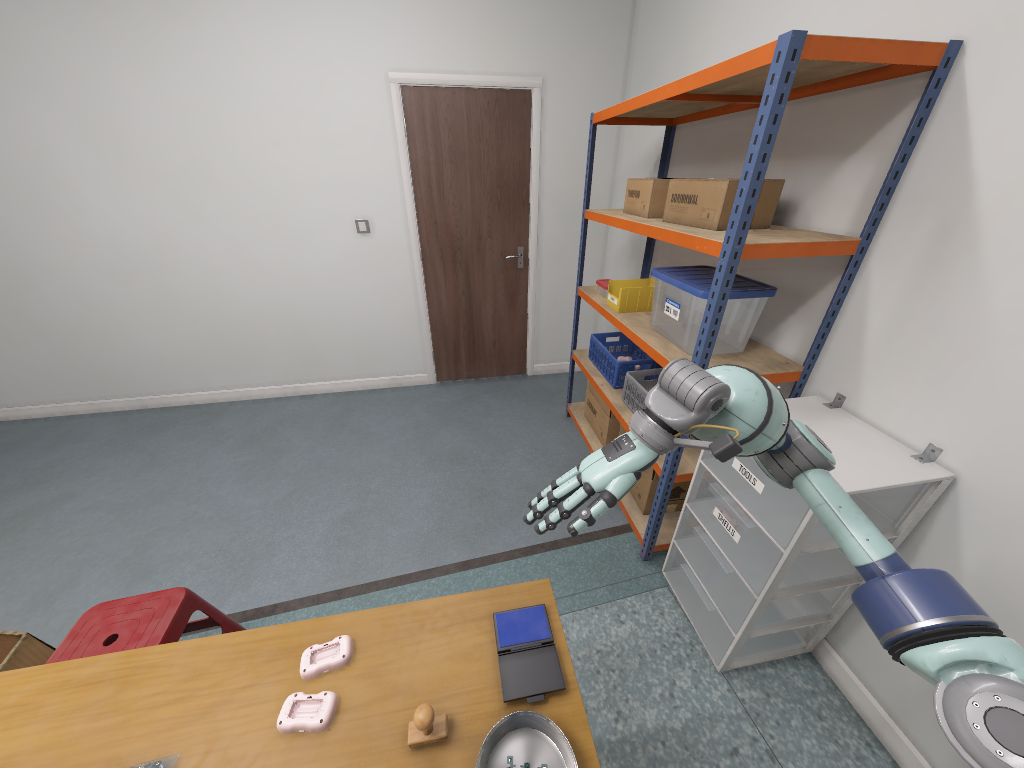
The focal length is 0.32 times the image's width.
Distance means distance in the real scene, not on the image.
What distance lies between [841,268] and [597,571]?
144.7cm

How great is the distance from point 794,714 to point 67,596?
282.9cm

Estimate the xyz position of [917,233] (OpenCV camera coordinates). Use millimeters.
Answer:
(1056, -392, 946)

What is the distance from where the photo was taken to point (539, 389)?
3002 mm

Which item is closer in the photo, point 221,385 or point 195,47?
point 195,47

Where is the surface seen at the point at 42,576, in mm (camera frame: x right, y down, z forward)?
(-2082, 854, 1611)

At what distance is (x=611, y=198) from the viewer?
2.617 meters

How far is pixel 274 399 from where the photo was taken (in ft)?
9.457

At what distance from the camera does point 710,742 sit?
1132 mm

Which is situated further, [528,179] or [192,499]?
[528,179]

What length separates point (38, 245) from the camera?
219.2 centimetres

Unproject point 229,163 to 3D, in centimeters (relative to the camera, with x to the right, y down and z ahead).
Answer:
(-167.7, -130.9, 215.6)

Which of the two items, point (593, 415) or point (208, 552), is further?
point (593, 415)

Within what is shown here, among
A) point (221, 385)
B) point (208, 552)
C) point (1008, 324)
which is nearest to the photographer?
point (1008, 324)

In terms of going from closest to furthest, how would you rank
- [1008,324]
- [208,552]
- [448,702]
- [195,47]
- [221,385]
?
[448,702] → [1008,324] → [208,552] → [195,47] → [221,385]

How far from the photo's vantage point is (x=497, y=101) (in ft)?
7.318

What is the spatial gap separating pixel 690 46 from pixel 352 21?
175.2cm

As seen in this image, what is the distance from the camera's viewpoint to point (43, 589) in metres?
1.560

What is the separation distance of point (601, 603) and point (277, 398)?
2.754m

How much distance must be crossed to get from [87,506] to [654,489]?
116.48 inches

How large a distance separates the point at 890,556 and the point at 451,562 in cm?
153.9

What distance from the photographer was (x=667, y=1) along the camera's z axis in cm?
183.7

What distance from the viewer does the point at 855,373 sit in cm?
112.3
